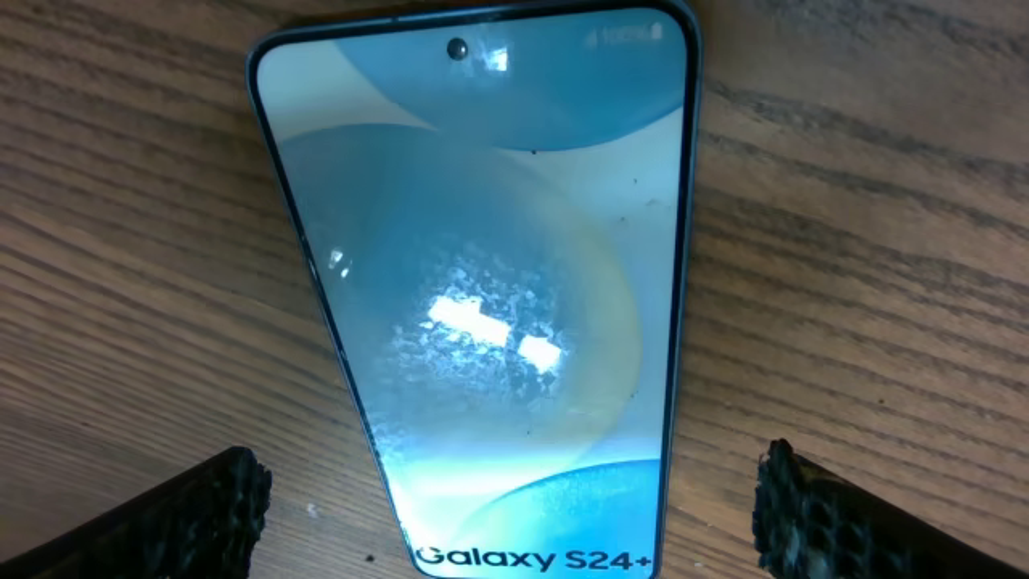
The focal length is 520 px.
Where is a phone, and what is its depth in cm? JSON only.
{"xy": [479, 131], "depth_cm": 9.0}
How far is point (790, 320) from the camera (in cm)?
11.5
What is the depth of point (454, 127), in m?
0.09
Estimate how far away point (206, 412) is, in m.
0.15
